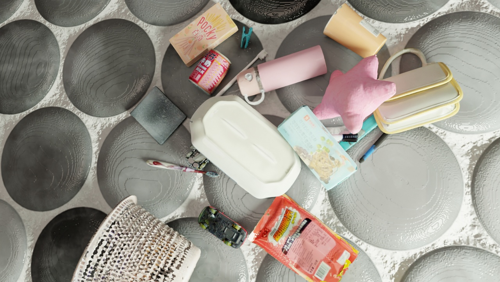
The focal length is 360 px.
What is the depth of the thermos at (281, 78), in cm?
81.2
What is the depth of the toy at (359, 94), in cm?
73.7
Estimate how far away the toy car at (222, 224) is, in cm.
79.5
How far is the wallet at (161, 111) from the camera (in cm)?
88.5
